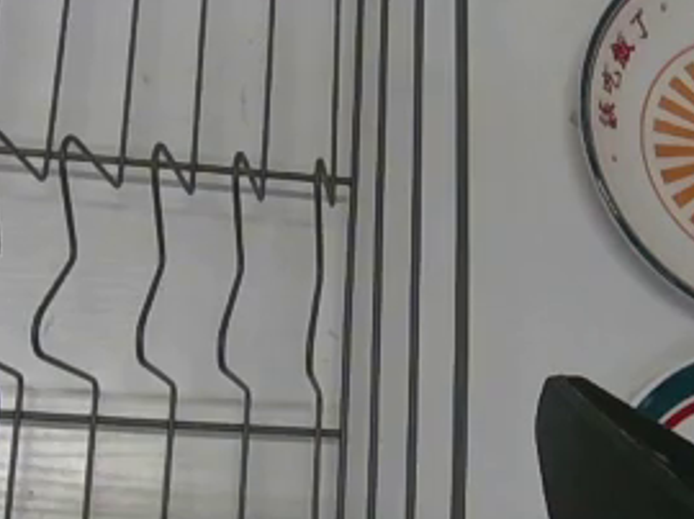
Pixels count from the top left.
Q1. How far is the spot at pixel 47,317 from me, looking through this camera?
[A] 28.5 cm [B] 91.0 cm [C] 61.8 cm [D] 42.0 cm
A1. D

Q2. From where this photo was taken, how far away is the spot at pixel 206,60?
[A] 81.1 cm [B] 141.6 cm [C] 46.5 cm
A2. C

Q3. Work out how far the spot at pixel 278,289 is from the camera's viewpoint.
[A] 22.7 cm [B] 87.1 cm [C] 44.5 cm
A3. C

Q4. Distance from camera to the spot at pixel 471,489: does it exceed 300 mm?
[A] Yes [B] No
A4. A

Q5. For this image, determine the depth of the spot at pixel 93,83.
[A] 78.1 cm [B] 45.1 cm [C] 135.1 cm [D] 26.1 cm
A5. B

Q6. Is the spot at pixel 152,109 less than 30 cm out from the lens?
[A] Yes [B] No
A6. B

